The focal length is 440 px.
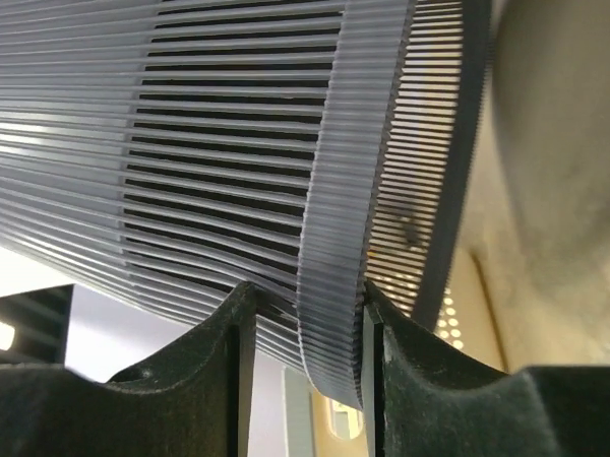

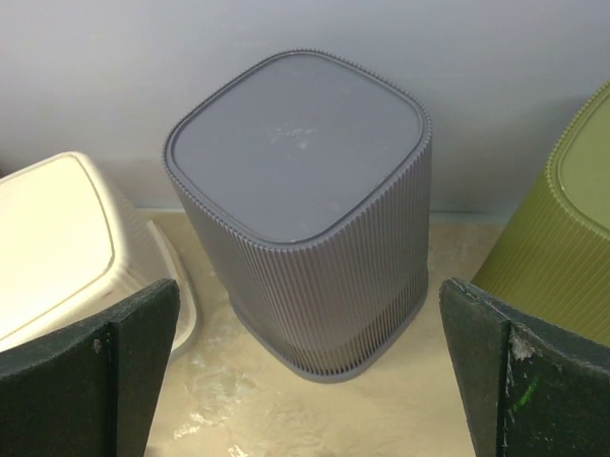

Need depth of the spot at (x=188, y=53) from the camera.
20.0 inches
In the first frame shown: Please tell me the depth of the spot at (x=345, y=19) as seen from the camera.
4.6 inches
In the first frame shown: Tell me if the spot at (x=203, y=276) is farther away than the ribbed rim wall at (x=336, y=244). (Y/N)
Y
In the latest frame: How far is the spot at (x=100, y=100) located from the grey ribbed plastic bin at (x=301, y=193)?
15.2 inches
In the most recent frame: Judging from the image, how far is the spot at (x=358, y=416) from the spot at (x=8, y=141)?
25.5 inches
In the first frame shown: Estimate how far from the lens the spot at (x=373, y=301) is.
4.6 inches
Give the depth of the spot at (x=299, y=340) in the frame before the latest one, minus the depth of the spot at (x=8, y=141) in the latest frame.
-21.2 inches
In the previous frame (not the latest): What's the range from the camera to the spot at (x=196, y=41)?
5.4 inches
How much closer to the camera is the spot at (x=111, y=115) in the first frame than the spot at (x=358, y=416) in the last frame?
14.8 inches
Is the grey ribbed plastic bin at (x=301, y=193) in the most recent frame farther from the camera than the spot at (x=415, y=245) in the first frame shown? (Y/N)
Y
